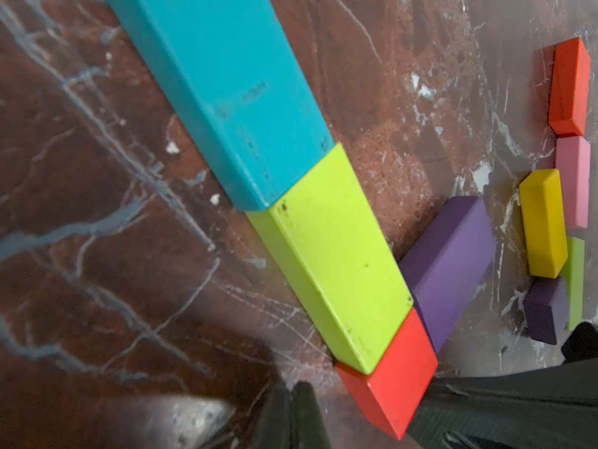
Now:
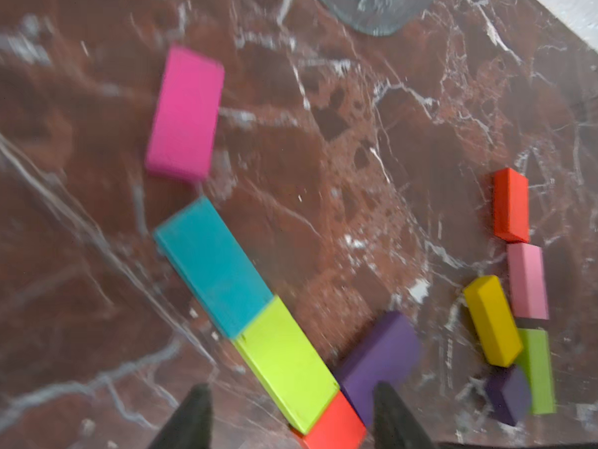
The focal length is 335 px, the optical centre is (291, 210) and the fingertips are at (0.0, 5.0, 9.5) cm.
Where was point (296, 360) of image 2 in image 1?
[359, 256]
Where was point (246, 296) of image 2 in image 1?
[291, 130]
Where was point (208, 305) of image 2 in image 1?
[218, 133]
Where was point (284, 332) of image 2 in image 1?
[345, 207]
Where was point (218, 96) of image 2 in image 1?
out of view
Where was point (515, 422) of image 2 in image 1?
[555, 339]
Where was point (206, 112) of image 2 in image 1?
out of view
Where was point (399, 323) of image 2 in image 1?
[475, 214]
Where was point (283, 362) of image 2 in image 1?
[341, 257]
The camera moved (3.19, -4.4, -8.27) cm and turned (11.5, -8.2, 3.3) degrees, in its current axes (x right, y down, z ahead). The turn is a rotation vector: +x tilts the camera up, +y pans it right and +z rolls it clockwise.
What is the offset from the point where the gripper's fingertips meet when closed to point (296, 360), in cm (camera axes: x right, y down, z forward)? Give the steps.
Same point in image 1: (359, 256)
Lens distortion: small
With the camera's turn undone = (359, 256) rotated by (-11.5, 8.2, -3.3) degrees = (421, 325)
Shift in x = 421 - 296 = 125 px
Pixels from centre = 421 - 291 = 130 px
Depth = (focal length * move right - pixels from centre * move ahead) / shift = (335 * 3.19 - 130 * (-8.27)) / 125 = (1068.65 - (-1075.1)) / 125 = 2143.75 / 125 = 17.1 cm
Right of the camera ~ 0.2 cm
Down from the camera ~ 7.2 cm
Offset = (right, down, depth) - fingertips = (0.2, 7.2, 17.1) - (0.0, 5.0, 9.5) = (0.2, 2.2, 7.6) cm
Would the fingertips close on that exact spot? no
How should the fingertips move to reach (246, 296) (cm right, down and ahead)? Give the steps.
Same point in image 1: (291, 130)
Lens distortion: small
With the camera's turn undone = (291, 130) rotated by (-11.5, 8.2, -3.3) degrees = (336, 197)
Shift in y = 197 - 296 = -99 px
Pixels from centre = 197 - 210 = -13 px
Depth = (focal length * move down - pixels from centre * move ahead) / shift = (335 * (-4.4) - (-13) * (-8.27)) / (-99) = (-1474 - 107.51) / (-99) = -1581.51 / (-99) = 16.0 cm
Right of the camera ~ -2.1 cm
Down from the camera ~ 3.8 cm
Offset = (right, down, depth) - fingertips = (-2.1, 3.8, 16.0) - (0.0, 5.0, 9.5) = (-2.1, -1.2, 6.5) cm
Would the fingertips close on that exact spot? no
